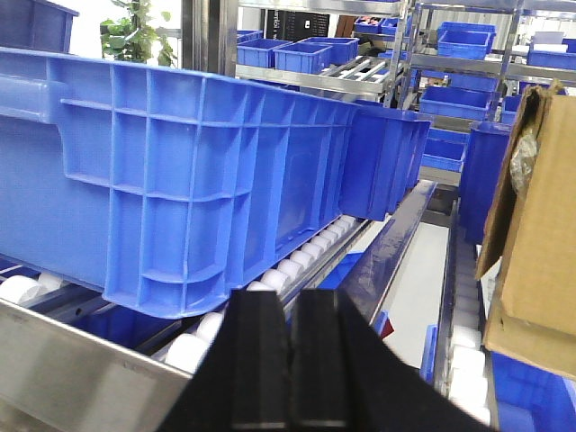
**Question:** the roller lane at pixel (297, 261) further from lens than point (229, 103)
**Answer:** yes

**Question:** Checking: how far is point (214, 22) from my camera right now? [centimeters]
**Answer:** 95.8cm

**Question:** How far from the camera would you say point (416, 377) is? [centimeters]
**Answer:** 7.7cm

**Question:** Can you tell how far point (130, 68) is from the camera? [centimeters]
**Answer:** 28.1cm

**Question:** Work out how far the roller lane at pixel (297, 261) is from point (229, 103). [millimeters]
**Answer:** 237mm

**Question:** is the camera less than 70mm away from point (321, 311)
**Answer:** no

